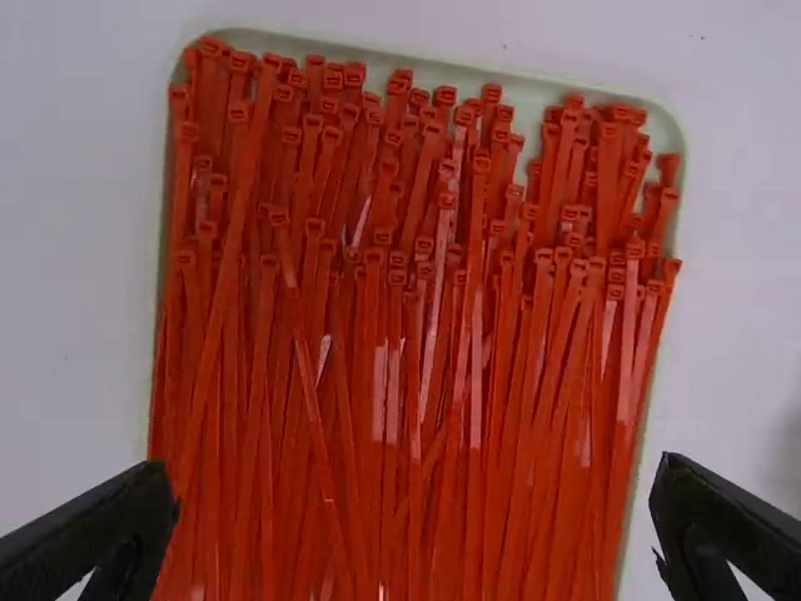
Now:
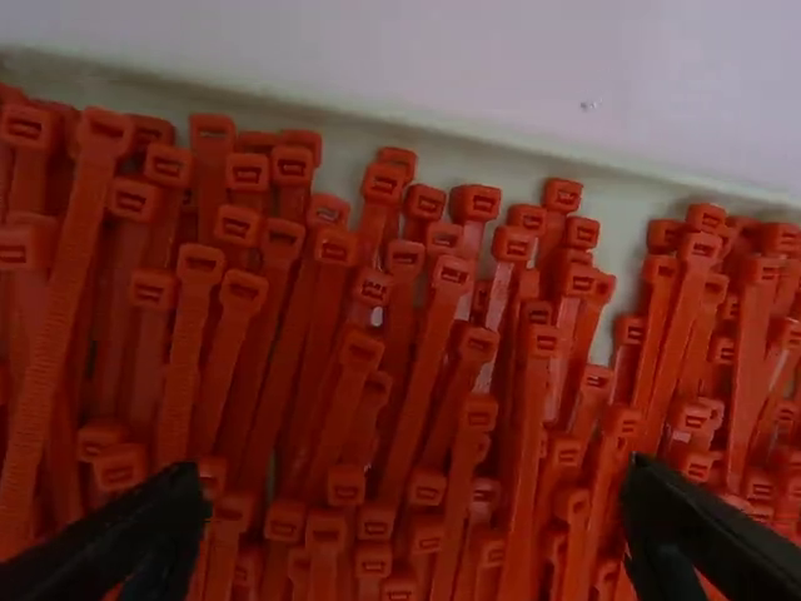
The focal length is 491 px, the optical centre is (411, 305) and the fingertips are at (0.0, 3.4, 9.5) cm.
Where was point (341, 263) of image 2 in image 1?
[377, 123]
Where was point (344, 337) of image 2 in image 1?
[379, 161]
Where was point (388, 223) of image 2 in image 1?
[400, 106]
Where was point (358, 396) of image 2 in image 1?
[387, 192]
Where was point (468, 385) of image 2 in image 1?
[444, 188]
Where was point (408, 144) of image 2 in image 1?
[410, 67]
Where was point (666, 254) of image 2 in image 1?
[552, 124]
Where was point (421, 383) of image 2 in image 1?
[418, 186]
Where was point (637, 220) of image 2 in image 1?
[538, 106]
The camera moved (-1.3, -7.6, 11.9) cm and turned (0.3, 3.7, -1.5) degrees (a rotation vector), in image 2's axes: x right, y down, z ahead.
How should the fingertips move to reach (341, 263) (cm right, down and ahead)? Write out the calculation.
Match in image 1: (377, 123)
Lens distortion: small
Without the rotation = (377, 123) rotated by (-0.3, -3.7, 1.5) degrees = (350, 124)
Disparity in y = 124 - 263 = -139 px
Pixels from centre = 124 - 305 = -181 px
Depth = (focal length * move down - pixels from centre * move ahead) / disparity = (491 * (-7.6) - (-181) * 11.9) / (-139) = (-3731.6 - (-2153.9)) / (-139) = -1577.7 / (-139) = 11.4 cm
Right of the camera = (x - centre x) * depth / focal length = (341 - 411) * 11.4 / 491 = -1.6 cm
Down from the camera = (y - centre y) * depth / focal length = (263 - 305) * 11.4 / 491 = -1.0 cm
Offset = (right, down, depth) - fingertips = (-1.6, -1.0, 11.4) - (0.0, 3.4, 9.5) = (-1.6, -4.4, 1.9) cm
Between the fingers? no
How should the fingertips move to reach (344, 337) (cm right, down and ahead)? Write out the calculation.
Match in image 1: (379, 161)
Lens distortion: small
Without the rotation = (379, 161) rotated by (-0.3, -3.7, 1.5) degrees = (351, 162)
Disparity in y = 162 - 337 = -175 px
Pixels from centre = 162 - 305 = -143 px
Depth = (focal length * move down - pixels from centre * move ahead) / disparity = (491 * (-7.6) - (-143) * 11.9) / (-175) = (-3731.6 - (-1701.7)) / (-175) = -2029.9 / (-175) = 11.6 cm
Right of the camera = (x - centre x) * depth / focal length = (344 - 411) * 11.6 / 491 = -1.6 cm
Down from the camera = (y - centre y) * depth / focal length = (337 - 305) * 11.6 / 491 = 0.8 cm
Offset = (right, down, depth) - fingertips = (-1.6, 0.8, 11.6) - (0.0, 3.4, 9.5) = (-1.6, -2.6, 2.1) cm
Between the fingers? no
